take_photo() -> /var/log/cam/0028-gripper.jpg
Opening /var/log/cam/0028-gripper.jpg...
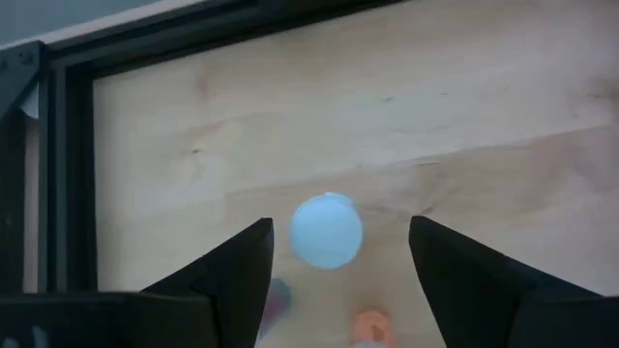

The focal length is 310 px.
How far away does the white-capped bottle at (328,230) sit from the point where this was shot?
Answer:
109 millimetres
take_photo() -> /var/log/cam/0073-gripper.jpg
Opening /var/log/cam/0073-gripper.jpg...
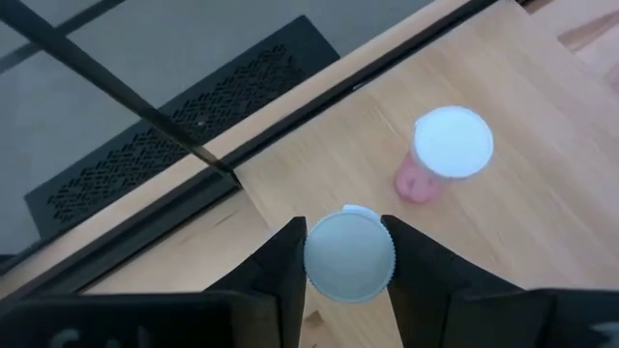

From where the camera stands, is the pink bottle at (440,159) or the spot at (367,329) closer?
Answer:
the pink bottle at (440,159)
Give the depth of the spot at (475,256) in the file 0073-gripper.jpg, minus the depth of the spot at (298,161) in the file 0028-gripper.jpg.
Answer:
-27 millimetres
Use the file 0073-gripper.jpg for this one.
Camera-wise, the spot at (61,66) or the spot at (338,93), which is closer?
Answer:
the spot at (338,93)
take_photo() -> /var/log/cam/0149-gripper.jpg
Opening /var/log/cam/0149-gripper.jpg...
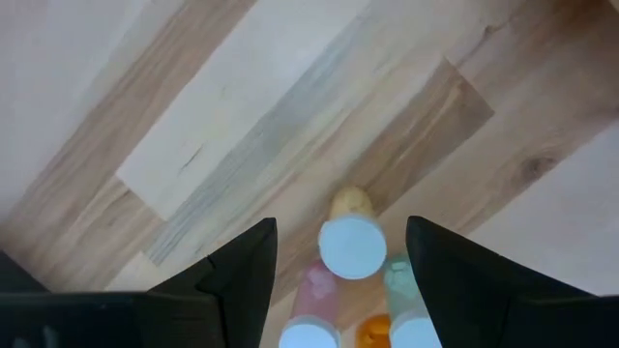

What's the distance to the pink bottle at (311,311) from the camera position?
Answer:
144 millimetres
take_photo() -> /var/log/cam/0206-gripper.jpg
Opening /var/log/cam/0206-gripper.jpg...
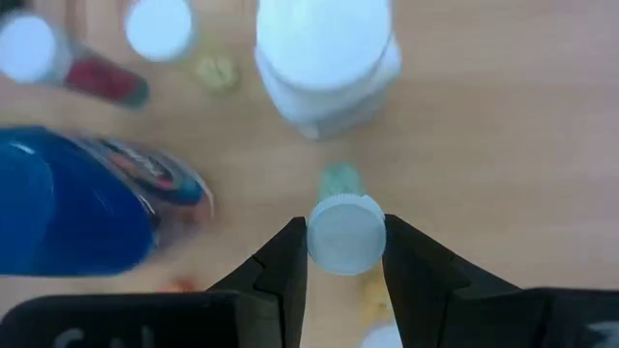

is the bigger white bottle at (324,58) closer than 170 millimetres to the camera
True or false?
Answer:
true
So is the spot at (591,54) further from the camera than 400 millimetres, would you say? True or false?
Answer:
false
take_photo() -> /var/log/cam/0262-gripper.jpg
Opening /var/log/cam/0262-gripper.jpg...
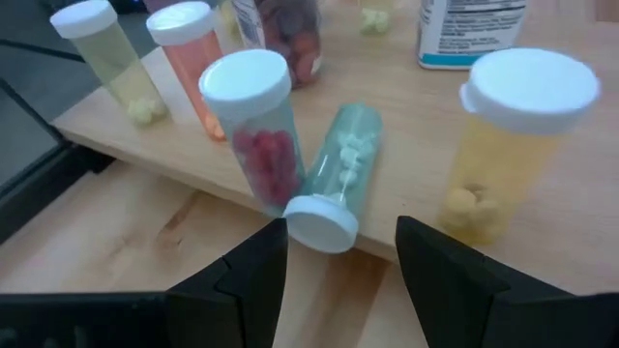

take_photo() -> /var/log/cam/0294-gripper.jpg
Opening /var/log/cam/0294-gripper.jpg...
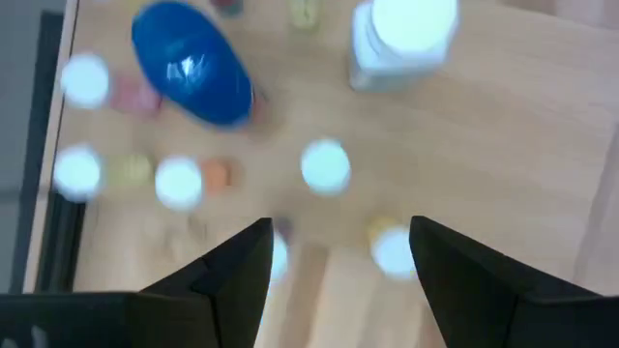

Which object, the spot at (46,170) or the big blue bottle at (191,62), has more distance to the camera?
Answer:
the spot at (46,170)
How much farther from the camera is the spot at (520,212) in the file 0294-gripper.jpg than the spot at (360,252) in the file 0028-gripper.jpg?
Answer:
61 millimetres
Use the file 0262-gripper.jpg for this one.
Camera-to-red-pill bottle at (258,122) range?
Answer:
91 millimetres
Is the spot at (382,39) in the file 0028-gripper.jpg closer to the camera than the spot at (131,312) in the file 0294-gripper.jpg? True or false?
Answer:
false
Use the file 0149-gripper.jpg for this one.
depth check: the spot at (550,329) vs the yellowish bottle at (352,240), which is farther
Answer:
the yellowish bottle at (352,240)
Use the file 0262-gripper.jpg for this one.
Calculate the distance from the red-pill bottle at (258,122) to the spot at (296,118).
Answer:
82 millimetres
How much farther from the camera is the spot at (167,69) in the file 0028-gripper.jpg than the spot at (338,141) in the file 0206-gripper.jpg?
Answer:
33 millimetres
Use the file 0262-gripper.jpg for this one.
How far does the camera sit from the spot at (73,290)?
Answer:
170 millimetres
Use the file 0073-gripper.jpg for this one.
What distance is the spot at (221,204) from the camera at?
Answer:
217 millimetres
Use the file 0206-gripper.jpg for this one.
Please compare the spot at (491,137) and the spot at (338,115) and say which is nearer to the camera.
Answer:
the spot at (338,115)
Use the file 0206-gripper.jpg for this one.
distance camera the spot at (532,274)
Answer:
162 millimetres
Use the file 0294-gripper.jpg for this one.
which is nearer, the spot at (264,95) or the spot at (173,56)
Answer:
the spot at (173,56)
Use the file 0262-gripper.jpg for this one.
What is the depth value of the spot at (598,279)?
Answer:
99 millimetres
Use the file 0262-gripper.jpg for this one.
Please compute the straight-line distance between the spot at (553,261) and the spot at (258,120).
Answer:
107 millimetres
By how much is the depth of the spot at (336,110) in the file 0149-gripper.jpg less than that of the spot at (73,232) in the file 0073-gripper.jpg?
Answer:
46 millimetres
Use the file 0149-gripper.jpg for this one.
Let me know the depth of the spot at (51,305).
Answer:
37 millimetres
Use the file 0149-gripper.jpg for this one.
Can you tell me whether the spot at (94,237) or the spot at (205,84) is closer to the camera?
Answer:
the spot at (205,84)
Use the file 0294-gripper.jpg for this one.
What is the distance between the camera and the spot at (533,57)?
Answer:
221 millimetres
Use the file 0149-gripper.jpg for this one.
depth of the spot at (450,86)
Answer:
164 millimetres
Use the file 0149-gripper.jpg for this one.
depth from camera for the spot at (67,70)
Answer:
183 millimetres
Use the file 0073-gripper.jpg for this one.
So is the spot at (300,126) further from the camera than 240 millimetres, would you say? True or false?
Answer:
false
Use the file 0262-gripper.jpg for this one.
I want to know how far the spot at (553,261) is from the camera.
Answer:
104 millimetres
